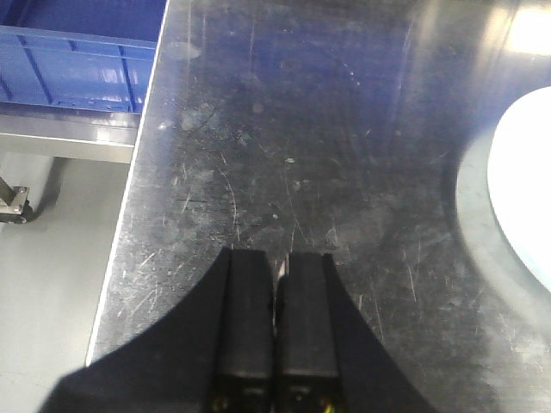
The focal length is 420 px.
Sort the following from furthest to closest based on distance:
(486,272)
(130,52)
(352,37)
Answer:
(130,52), (352,37), (486,272)

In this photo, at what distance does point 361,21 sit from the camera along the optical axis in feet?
1.148

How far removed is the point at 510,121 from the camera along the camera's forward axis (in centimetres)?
27.5

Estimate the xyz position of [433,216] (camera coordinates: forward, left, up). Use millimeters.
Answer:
(266, -105, -20)

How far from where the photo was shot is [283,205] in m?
0.260

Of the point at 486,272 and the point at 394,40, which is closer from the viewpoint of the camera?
the point at 486,272

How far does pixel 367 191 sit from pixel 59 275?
94.7 centimetres

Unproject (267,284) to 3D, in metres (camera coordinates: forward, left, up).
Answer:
(0.099, -0.001, -0.023)

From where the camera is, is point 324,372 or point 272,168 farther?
point 272,168

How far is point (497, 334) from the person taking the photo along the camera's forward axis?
23.4 cm

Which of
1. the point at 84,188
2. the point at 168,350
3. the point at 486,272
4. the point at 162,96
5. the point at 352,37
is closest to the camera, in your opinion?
the point at 168,350

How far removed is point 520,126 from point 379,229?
0.119 m

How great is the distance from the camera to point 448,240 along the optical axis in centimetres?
25.9

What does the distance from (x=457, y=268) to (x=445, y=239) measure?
18mm

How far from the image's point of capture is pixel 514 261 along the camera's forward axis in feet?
0.844

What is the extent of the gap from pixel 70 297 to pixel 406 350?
3.101 feet

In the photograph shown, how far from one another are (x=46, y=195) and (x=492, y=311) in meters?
1.104

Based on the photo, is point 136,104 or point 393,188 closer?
point 393,188

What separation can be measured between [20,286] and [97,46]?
0.674 m

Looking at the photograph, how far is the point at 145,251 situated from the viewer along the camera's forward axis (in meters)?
0.238

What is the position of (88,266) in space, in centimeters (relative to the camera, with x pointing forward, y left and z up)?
(102.9, 42.2, -19.6)

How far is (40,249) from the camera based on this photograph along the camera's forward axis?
104.0 cm

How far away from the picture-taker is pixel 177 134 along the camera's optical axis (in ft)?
0.907
